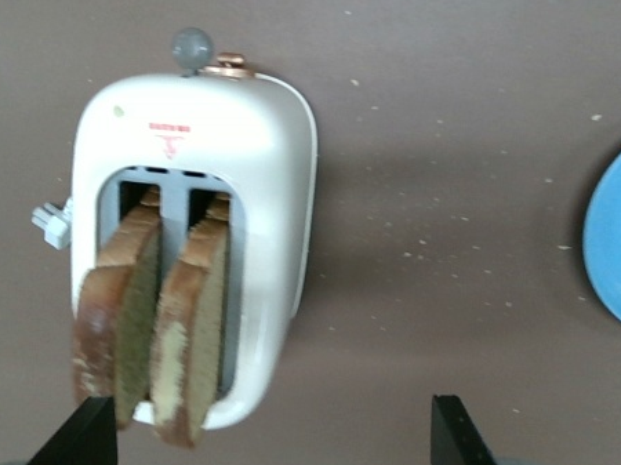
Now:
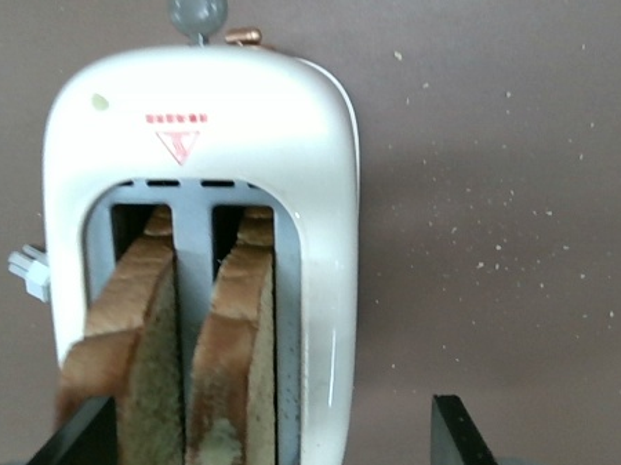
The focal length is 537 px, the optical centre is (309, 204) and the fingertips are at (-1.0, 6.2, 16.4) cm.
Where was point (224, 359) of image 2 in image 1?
[183, 287]
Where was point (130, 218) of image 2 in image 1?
[132, 191]
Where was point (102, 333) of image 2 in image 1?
[108, 265]
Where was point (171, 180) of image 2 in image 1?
[163, 168]
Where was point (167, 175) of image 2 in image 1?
[160, 165]
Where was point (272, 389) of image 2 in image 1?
[220, 320]
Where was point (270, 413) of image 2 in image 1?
[215, 335]
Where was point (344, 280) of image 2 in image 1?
[277, 250]
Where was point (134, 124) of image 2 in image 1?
[140, 128]
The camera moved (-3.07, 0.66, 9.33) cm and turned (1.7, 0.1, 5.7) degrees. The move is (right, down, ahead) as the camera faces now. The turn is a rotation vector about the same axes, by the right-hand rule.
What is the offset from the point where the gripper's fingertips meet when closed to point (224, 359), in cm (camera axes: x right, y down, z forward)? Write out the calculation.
In image 1: (183, 287)
Lens distortion: small
With the camera's turn undone = (183, 287) rotated by (-1.7, -0.1, -5.7) degrees = (191, 316)
Shift in y = 316 - 359 = -43 px
Pixels from centre = 316 - 204 = 112 px
Depth = (focal length * move down - pixels from centre * move ahead) / shift = (537 * 0.66 - 112 * 9.33) / (-43) = (354.42 - 1044.96) / (-43) = -690.54 / (-43) = 16.1 cm
Right of the camera = (x - centre x) * depth / focal length = (224 - 309) * 16.1 / 537 = -2.5 cm
Down from the camera = (y - centre y) * depth / focal length = (359 - 204) * 16.1 / 537 = 4.6 cm
Offset = (right, down, depth) - fingertips = (-2.5, 4.6, 16.1) - (-1.0, 6.2, 16.4) = (-1.5, -1.6, -0.3) cm
Between the fingers? maybe
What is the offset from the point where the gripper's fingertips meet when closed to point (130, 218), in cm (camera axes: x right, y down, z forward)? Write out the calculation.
In image 1: (132, 191)
Lens distortion: small
With the camera's turn undone = (132, 191) rotated by (-1.7, -0.1, -5.7) degrees = (131, 225)
Shift in y = 225 - 218 = 7 px, too small to triangulate
Depth ~ 23.1 cm
Right of the camera = (x - centre x) * depth / focal length = (130 - 309) * 23.1 / 537 = -7.7 cm
Down from the camera = (y - centre y) * depth / focal length = (218 - 204) * 23.1 / 537 = 0.6 cm
Offset = (right, down, depth) - fingertips = (-7.7, 0.6, 23.1) - (-1.0, 6.2, 16.4) = (-6.7, -5.6, 6.7) cm
Between the fingers? no
